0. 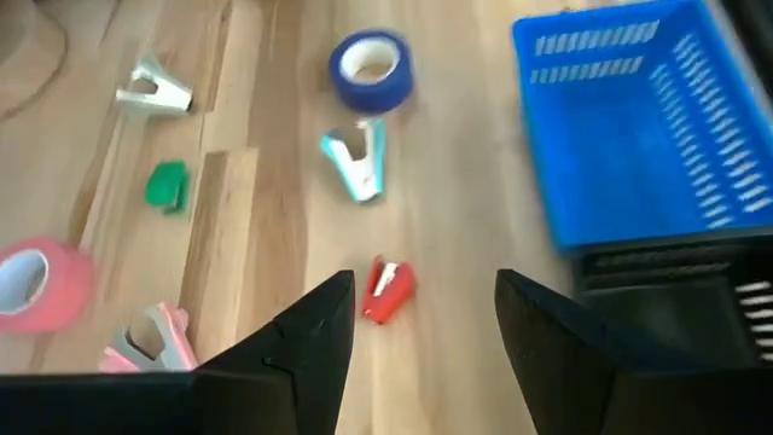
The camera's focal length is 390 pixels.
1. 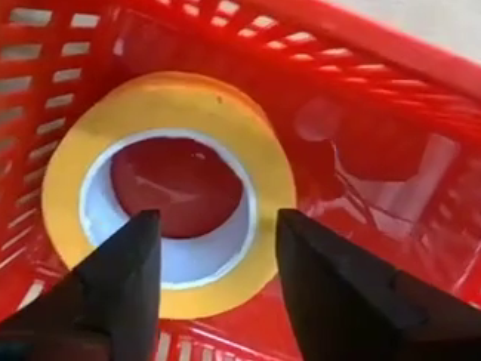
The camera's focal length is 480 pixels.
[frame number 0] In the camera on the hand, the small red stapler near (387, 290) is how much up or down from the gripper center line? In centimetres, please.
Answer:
6.8 centimeters down
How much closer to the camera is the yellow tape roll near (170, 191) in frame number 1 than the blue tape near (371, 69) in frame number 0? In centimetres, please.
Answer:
16.7 centimeters
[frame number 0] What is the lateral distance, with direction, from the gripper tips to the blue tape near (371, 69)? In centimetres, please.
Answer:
2.7 centimeters to the left
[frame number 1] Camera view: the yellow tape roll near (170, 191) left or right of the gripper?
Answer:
Left
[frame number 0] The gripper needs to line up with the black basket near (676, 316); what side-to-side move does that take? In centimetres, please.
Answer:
15.0 centimeters to the right
